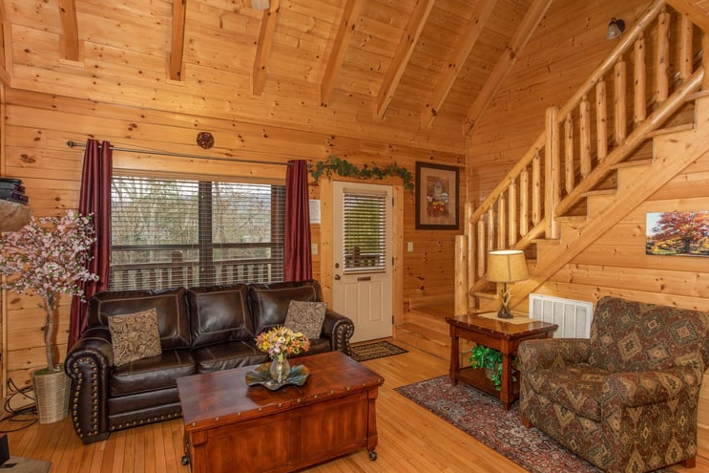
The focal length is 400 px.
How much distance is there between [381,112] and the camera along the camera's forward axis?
5333 millimetres

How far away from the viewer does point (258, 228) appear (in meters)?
4.64

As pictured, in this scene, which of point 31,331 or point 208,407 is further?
point 31,331

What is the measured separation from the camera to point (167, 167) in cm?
408

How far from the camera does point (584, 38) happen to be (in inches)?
190

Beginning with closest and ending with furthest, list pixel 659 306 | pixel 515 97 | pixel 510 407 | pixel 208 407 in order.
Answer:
pixel 208 407, pixel 659 306, pixel 510 407, pixel 515 97

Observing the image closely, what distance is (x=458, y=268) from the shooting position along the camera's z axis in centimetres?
450

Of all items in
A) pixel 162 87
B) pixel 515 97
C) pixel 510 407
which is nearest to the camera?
pixel 510 407

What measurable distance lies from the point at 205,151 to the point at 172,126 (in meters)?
0.39

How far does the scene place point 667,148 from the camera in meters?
2.99

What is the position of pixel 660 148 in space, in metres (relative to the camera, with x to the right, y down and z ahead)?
(2.29, -0.66, 3.03)

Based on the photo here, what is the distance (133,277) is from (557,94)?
5.35 meters

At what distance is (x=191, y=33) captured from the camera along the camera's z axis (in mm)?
4075

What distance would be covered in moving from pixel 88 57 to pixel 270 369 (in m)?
3.39

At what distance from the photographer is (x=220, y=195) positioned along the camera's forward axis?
14.5 feet

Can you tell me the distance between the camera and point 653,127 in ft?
10.3

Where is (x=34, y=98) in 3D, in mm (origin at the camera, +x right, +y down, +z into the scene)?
(-2827, -1214, 3585)

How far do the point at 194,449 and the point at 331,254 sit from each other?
3.13 m

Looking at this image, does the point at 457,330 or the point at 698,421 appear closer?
the point at 698,421

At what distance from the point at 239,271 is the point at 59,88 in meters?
2.37

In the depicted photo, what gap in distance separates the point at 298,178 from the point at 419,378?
2.56 meters

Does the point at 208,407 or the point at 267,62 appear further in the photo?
the point at 267,62

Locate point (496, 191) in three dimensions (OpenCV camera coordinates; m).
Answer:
(1.46, -0.46, 4.17)
